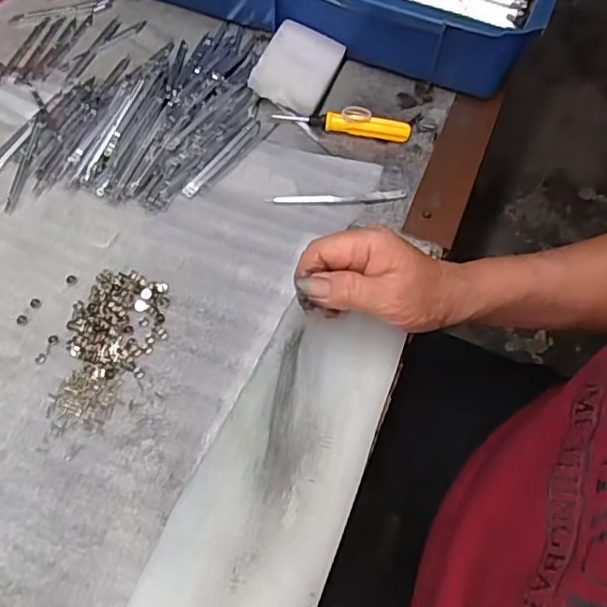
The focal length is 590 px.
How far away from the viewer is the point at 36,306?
0.400 meters

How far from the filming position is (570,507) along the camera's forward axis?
272mm

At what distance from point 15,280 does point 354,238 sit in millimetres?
243

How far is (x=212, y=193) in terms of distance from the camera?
17.59 inches

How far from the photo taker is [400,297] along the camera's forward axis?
33.9 cm

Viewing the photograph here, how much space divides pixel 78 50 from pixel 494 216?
34.30 inches

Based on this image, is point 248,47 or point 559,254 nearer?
point 559,254

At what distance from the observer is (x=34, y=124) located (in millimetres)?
455

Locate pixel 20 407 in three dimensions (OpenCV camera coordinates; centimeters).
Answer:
(-17.9, 6.5, 37.2)

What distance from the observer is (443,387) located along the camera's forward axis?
0.518 metres

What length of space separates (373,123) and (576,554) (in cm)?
33.2

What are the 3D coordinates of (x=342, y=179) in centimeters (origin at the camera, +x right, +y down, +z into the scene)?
(3.0, -9.8, 45.6)

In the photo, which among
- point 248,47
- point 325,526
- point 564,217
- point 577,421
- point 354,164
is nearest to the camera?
point 577,421

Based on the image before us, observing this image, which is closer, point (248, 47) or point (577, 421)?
point (577, 421)

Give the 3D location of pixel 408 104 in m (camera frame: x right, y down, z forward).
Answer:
(0.089, -0.170, 0.494)

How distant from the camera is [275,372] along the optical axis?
1.256 ft

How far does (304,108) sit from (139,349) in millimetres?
234

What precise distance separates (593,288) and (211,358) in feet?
0.794

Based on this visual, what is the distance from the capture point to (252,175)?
460mm

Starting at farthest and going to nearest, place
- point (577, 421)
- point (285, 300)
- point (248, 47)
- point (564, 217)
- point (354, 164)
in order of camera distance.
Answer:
point (564, 217)
point (248, 47)
point (354, 164)
point (285, 300)
point (577, 421)

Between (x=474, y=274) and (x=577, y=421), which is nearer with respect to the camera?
(x=577, y=421)

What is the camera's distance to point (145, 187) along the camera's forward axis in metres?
0.439

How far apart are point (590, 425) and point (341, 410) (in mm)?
141
